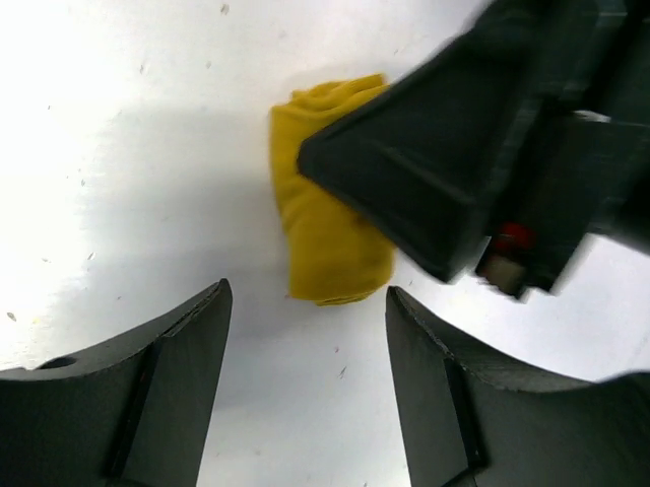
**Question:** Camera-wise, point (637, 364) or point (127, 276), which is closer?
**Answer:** Looks like point (127, 276).

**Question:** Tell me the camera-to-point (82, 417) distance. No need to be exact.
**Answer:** Depth: 60 millimetres.

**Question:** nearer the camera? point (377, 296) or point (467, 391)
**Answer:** That's point (467, 391).

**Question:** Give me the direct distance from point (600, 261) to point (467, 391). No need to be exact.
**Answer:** About 311 millimetres.

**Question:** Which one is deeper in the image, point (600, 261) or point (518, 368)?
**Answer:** My answer is point (600, 261).

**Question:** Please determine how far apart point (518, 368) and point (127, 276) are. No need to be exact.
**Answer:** Around 143 millimetres, point to point.

